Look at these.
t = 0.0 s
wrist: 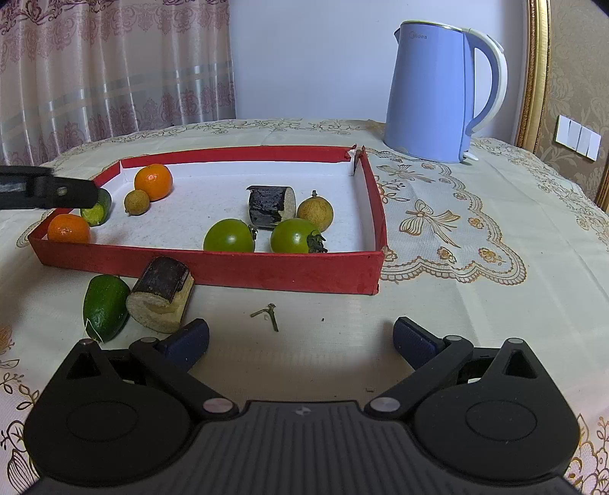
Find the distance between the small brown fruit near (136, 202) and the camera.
approx. 0.245 m
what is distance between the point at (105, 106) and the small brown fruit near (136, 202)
approx. 0.937 m
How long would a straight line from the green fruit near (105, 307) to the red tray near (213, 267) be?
approx. 0.074 m
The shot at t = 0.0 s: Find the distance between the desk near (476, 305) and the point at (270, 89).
approx. 1.241 m
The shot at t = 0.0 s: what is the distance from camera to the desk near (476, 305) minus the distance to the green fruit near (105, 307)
approx. 0.029 m
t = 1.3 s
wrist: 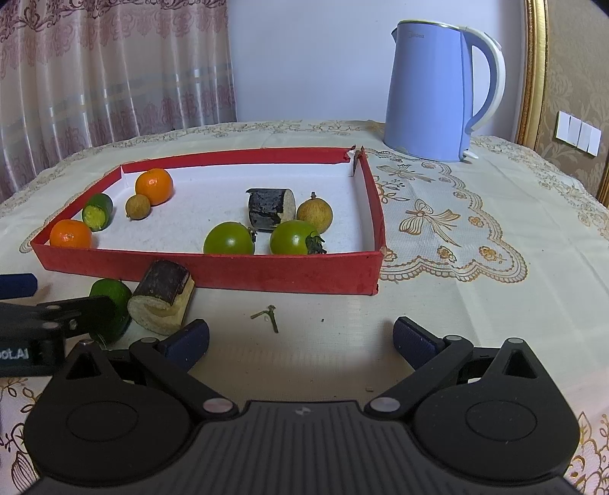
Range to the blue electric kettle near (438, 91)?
approx. 0.340 m
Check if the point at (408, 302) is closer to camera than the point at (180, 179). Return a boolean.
true
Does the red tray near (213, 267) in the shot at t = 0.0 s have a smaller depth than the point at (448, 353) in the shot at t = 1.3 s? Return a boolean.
false
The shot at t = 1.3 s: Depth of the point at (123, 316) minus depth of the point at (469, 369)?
approx. 0.071 m
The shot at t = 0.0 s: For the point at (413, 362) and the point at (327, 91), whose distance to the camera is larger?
the point at (327, 91)
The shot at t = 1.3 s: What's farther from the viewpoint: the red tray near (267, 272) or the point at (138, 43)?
the point at (138, 43)
